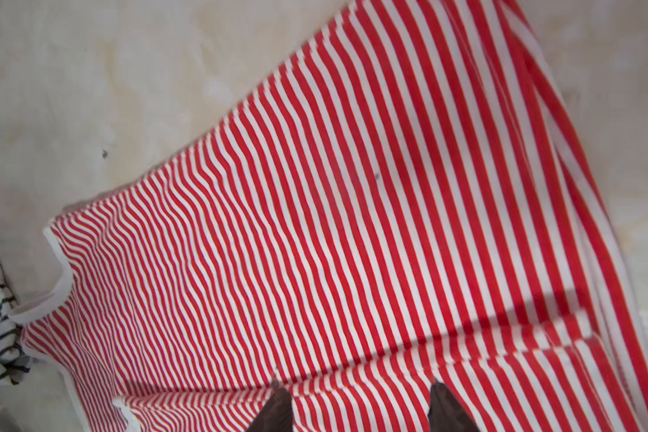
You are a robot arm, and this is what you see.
hand move to the striped cloth located at (372, 242): 0.009 meters right; 0.003 meters up; 0.094 meters forward
